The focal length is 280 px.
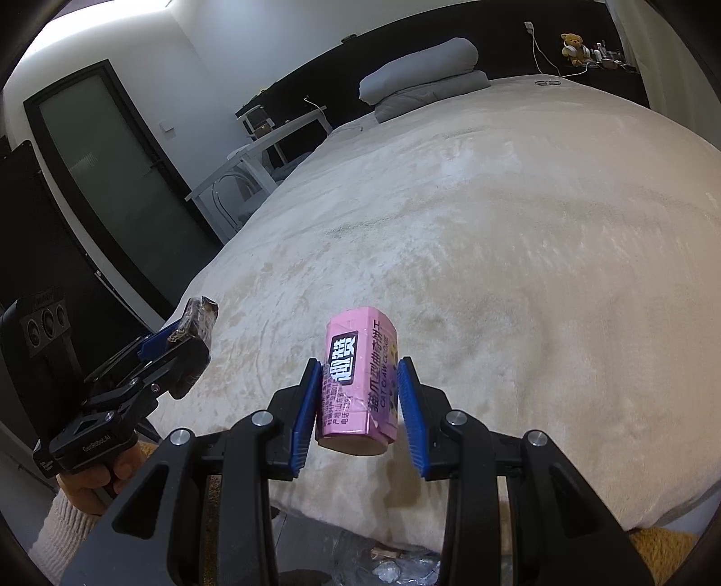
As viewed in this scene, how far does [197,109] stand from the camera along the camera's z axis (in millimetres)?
1407

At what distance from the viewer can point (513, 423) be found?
0.483 feet

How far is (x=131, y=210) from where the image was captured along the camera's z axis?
3.573 feet

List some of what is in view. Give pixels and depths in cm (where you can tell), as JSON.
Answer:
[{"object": "dark door", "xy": [104, 180]}, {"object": "dark red box", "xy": [198, 316], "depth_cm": 15.8}, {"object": "pink snack box", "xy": [361, 383], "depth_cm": 10.1}]

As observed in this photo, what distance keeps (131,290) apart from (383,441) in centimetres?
150.8

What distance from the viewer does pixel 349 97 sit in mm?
1525

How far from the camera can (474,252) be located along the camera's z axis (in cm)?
25.3

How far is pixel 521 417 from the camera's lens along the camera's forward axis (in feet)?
0.481

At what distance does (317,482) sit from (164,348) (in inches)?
6.47

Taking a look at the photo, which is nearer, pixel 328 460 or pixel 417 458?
pixel 417 458

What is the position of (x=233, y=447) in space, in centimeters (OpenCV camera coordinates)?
(-3.4, 4.1, 6.3)

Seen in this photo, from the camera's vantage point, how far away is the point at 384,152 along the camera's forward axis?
0.627 metres

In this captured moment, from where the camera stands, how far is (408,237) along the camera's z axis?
0.320 meters

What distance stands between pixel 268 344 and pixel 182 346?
7.73 inches

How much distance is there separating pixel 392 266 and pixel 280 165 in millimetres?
2123

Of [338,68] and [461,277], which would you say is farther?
[338,68]

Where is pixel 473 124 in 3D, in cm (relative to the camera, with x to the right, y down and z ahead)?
(26.0, -38.8, 48.4)

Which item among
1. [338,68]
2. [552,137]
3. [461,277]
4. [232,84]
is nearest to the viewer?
[461,277]
